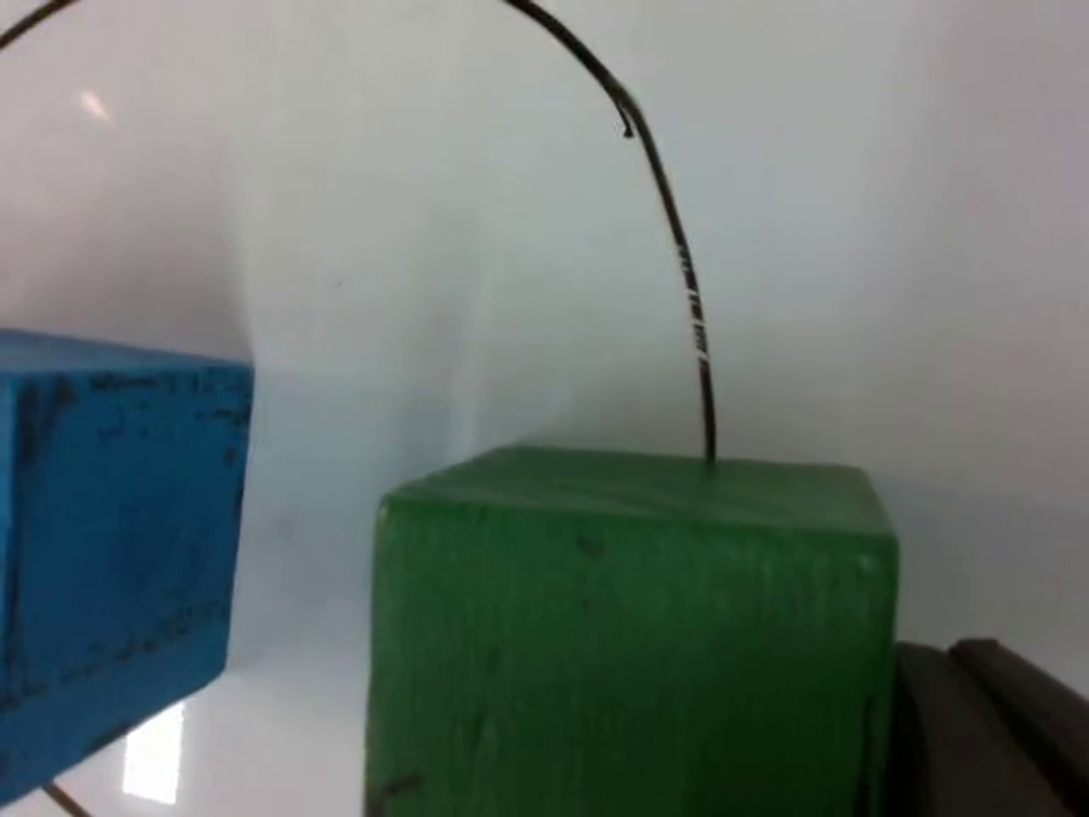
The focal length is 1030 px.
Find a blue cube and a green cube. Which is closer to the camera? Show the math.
Blue cube: at (123, 441), depth: about 13.0 cm
Green cube: at (618, 634), depth: about 10.4 cm
Compare the depths: 10.4 < 13.0
Closer: green cube
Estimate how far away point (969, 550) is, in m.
0.138
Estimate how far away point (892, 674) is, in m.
0.102
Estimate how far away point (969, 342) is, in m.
0.137
